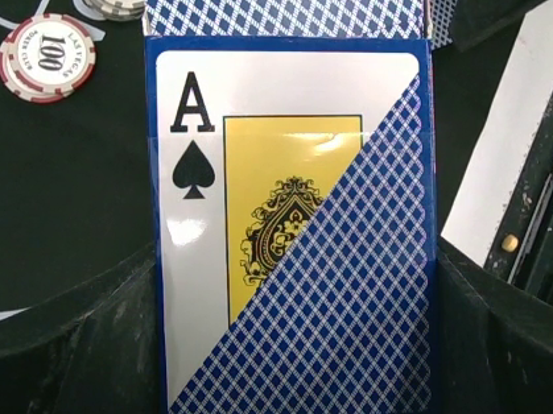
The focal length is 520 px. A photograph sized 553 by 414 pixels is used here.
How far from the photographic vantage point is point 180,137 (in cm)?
11.5

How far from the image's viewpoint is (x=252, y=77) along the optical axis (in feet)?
0.372

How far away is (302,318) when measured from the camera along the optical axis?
0.391 feet

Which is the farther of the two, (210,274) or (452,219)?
(452,219)

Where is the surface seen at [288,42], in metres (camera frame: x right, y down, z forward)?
(0.003, -0.036, 0.112)

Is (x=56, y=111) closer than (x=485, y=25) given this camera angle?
No

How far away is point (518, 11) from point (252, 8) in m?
0.158

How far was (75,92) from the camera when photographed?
0.274 m

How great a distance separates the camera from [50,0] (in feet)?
0.885

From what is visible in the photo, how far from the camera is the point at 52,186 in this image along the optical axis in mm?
275

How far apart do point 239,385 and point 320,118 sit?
0.205ft

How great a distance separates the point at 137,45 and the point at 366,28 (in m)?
0.196

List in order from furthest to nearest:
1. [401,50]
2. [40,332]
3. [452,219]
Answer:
1. [452,219]
2. [401,50]
3. [40,332]

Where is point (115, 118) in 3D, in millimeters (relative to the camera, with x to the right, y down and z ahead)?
(-83, -47, 277)

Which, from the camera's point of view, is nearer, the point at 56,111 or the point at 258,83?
the point at 258,83

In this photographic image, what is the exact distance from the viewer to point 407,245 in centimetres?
11.5

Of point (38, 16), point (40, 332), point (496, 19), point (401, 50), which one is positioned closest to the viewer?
point (40, 332)

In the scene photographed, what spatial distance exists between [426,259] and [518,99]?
237 millimetres

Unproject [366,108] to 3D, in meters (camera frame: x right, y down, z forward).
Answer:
(0.020, -0.022, 0.112)

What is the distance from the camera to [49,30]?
0.264m

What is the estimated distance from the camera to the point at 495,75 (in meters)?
0.303

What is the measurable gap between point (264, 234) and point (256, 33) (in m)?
0.044
